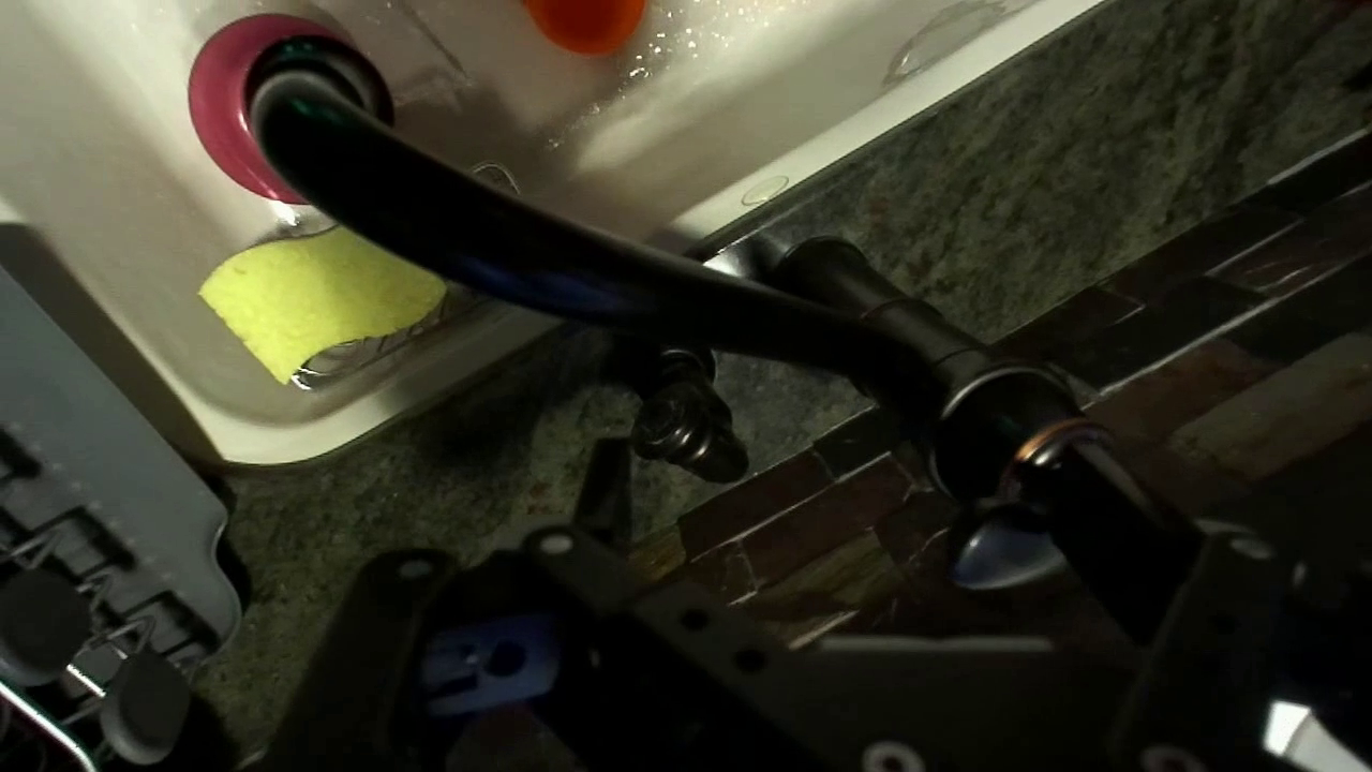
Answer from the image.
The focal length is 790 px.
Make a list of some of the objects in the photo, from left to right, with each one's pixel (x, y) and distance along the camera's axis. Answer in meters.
- gray dish rack: [115, 590]; 0.416 m
- yellow sponge: [289, 301]; 0.453 m
- gray dish rack: [340, 361]; 0.481 m
- white sink: [713, 109]; 0.606 m
- black faucet: [992, 429]; 0.251 m

